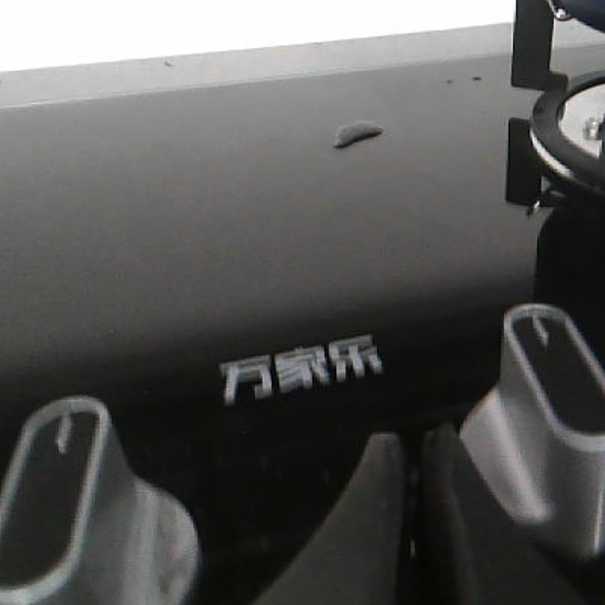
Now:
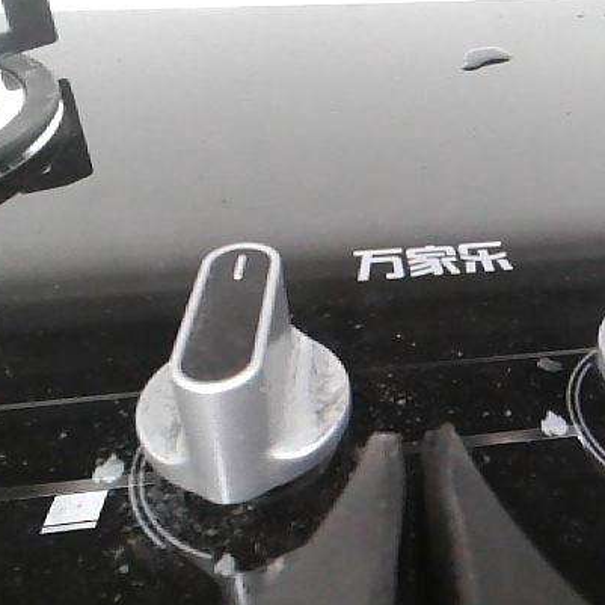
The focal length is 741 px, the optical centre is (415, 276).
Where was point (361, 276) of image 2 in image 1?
[227, 394]
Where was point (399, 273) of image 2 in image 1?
[266, 386]
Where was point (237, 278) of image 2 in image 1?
[59, 451]
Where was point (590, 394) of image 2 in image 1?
hidden
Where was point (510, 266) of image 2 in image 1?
[380, 362]
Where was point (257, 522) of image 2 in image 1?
out of view
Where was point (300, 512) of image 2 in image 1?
out of view
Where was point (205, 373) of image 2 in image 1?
[20, 577]
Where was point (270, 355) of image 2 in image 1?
[98, 535]
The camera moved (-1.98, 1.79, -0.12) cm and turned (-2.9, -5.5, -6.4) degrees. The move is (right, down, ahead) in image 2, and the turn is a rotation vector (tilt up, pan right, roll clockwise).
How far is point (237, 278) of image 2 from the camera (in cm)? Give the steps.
Match in image 1: (59, 451)
Lens distortion: small
With the camera's turn undone = (59, 451) rotated by (2.9, 5.5, 6.4) degrees = (131, 371)
Shift in x = 131 - 237 = -106 px
Pixels from centre = 131 - 415 = -284 px
Depth = (focal length * move right - pixels from centre * move ahead) / shift = (741 * (-1.98) - (-284) * (-0.12)) / (-106) = (-1467.18 - 34.08) / (-106) = -1501.26 / (-106) = 14.2 cm
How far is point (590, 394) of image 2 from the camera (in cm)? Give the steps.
Match in image 1: hidden, so can't triangulate
Depth ≈ 18.5 cm
